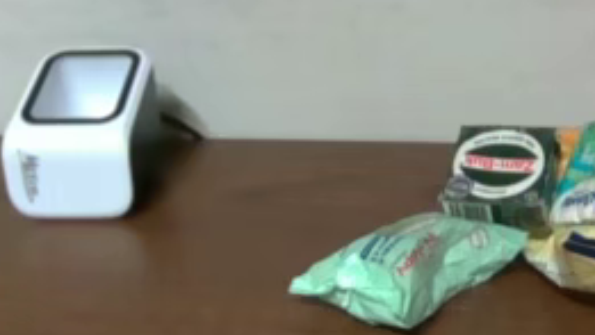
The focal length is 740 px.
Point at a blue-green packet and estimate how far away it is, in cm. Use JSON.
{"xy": [425, 258], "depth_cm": 40.1}
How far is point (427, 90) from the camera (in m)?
0.592
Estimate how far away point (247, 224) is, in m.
0.502
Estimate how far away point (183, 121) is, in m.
0.629
